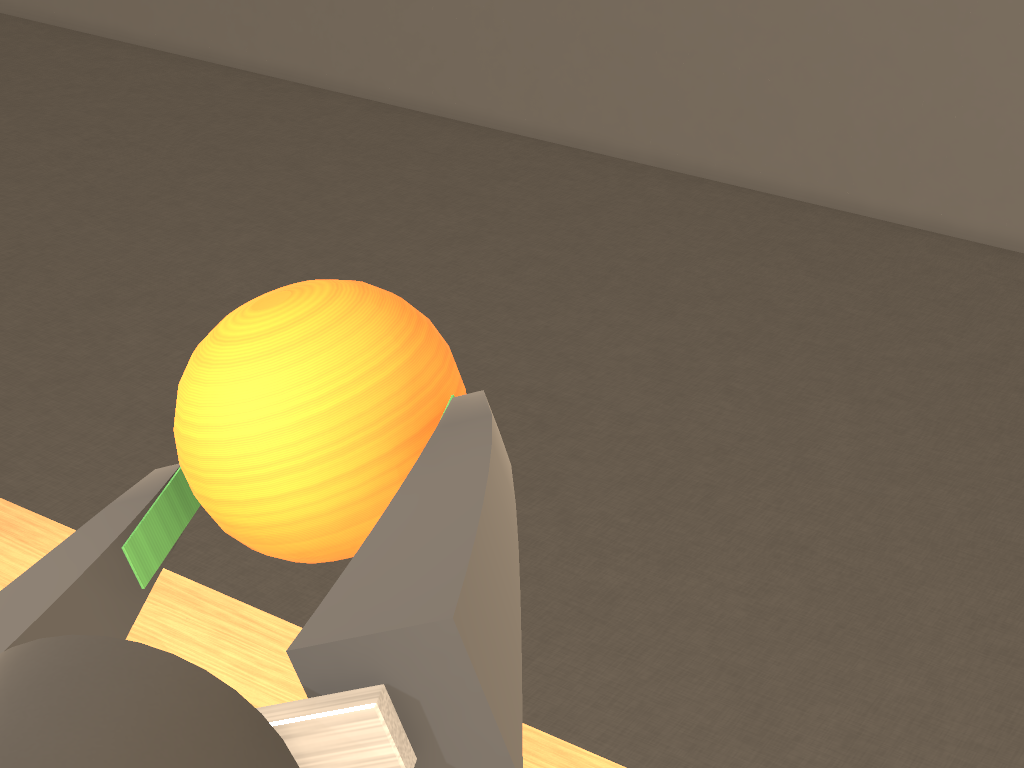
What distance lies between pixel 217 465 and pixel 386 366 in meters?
0.044

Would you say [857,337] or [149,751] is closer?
[149,751]

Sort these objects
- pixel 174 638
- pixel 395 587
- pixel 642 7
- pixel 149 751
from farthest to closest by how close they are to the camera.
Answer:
pixel 642 7 > pixel 174 638 > pixel 395 587 > pixel 149 751

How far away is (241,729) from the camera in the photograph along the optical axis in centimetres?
25.9

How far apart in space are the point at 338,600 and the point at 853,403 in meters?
2.738

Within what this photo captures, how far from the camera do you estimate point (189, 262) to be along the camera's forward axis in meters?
3.476

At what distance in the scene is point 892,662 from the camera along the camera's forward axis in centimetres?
223.6

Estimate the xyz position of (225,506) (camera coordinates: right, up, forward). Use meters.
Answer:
(-0.065, -0.028, 0.370)

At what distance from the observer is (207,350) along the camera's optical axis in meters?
0.375

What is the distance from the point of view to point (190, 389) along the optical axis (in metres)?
0.373

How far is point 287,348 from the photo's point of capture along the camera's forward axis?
36.2cm

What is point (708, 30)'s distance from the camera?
388.9 cm

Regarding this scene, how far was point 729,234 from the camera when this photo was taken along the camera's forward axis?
3696 millimetres

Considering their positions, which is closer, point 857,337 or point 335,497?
point 335,497

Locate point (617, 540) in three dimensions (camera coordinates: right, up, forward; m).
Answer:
(0.162, -0.241, 2.505)

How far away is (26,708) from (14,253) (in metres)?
3.418

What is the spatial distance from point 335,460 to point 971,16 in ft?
11.194

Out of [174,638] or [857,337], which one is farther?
[857,337]

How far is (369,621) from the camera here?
270mm

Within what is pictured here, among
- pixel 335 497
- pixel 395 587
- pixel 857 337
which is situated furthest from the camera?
pixel 857 337

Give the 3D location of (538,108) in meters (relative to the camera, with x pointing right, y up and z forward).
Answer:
(0.069, 0.720, 4.259)

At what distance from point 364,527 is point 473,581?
9.3 centimetres

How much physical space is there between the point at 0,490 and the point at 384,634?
8.111 ft
